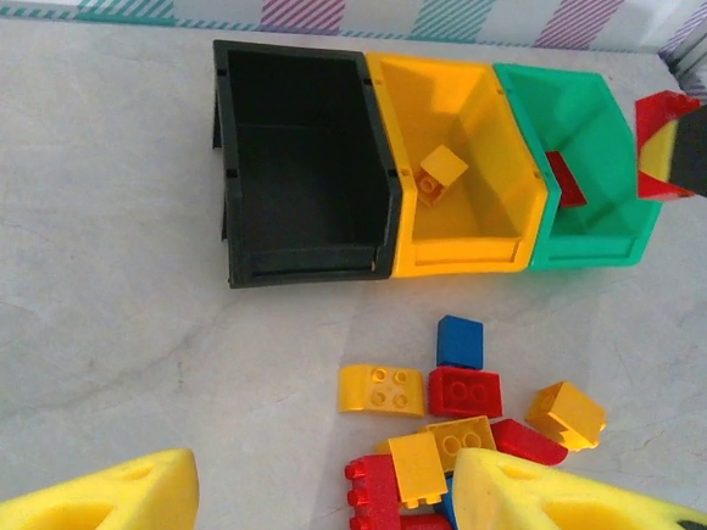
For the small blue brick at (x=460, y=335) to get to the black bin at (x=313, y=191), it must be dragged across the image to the left.
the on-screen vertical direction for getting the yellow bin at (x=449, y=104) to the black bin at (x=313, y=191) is down
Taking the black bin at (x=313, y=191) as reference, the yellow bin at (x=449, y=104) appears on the right side in the photo.
